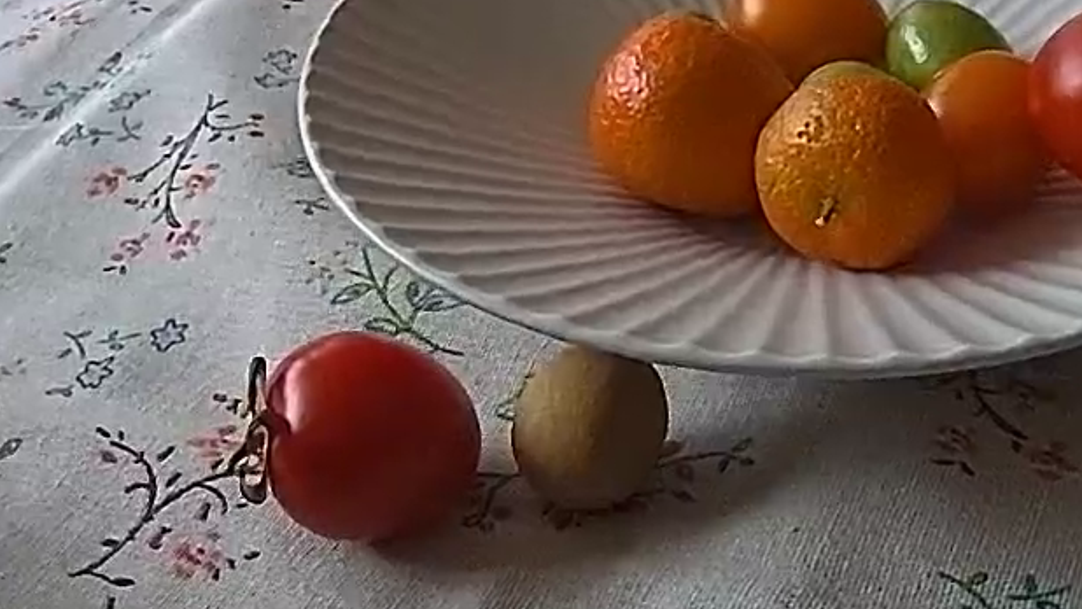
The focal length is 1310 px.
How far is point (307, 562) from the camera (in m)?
0.218
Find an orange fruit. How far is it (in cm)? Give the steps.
Position in the image: (683, 95)
Opposite edges: (658, 206), (709, 18)
Apparent span = √((709 − 658)² + (206 − 18)²) = 195 px
Actual span ≈ 3.8 cm
Depth = focal length × actual span / apparent span = 1310 × 3.8 / 195 = 25.5 cm
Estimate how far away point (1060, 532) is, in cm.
20.2
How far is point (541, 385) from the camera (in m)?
0.214
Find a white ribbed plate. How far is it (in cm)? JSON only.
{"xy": [450, 72], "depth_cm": 27.4}
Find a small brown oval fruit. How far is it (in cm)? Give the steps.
Position in the image: (585, 419)
Opposite edges: (513, 410), (661, 453)
Apparent span = √((661 − 513)² + (453 − 410)²) = 154 px
Actual span ≈ 2.5 cm
Depth = focal length × actual span / apparent span = 1310 × 2.5 / 154 = 21.3 cm
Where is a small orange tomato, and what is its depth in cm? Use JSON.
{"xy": [976, 95], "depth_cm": 23.8}
